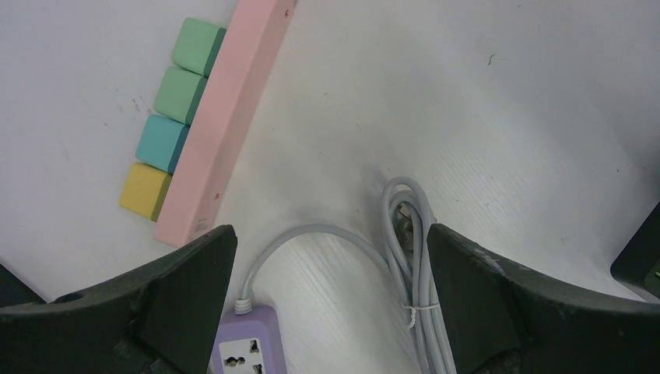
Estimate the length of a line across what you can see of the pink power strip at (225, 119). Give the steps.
True span ≈ 4.4 cm
Opposite edges: (197, 109), (248, 128)
Span in the image = √((248 − 197)² + (128 − 109)²) = 54 px
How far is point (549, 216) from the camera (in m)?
0.276
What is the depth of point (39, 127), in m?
0.303
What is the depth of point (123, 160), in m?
0.298
